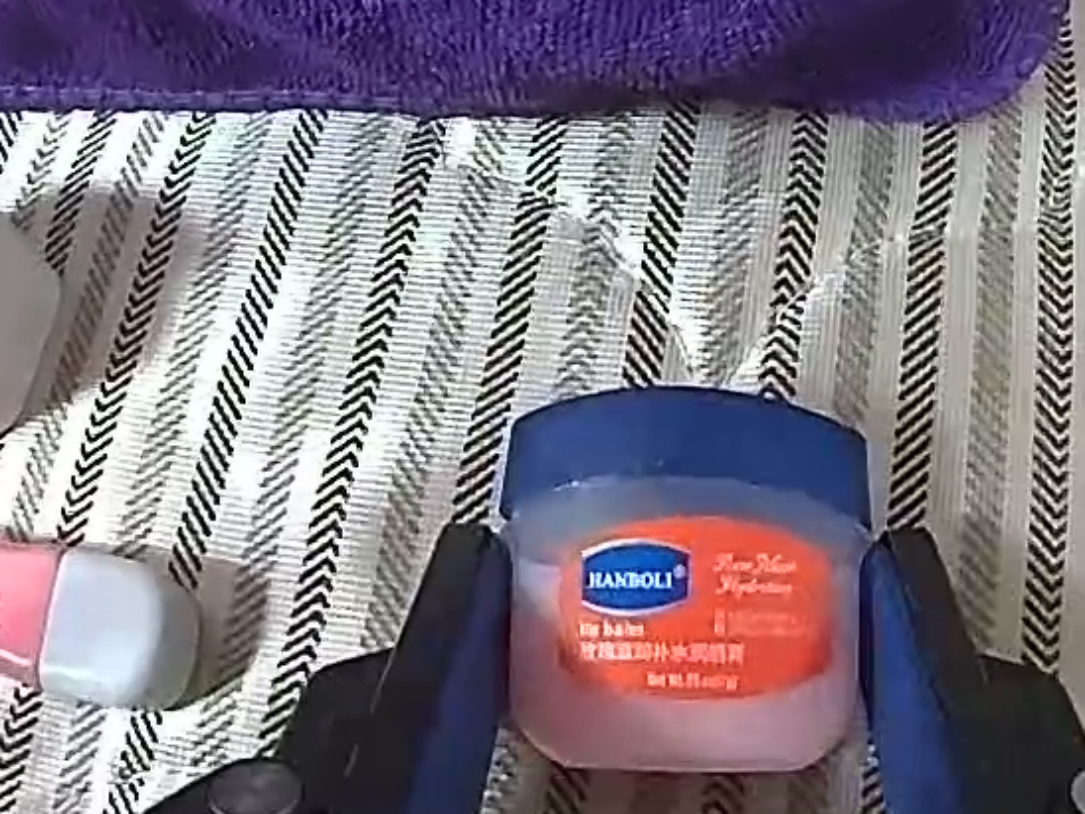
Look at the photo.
Quick check: is the lip balm jar at (x=688, y=537) less than 0.5in wide? (yes/no)
Answer:
No
With the pink tube at (x=84, y=626) as the goal, is the required motion of the lip balm jar at (x=688, y=537) to the left or to the right in the image?
Answer:
Left
To reach the pink tube at (x=84, y=626), which way would the blue lid at (x=743, y=440) need to slide across the image, right or left?
Answer:
Left
In the camera image, is the pink tube at (x=84, y=626) up or down from the blue lid at (x=743, y=440)?
Answer:
Down
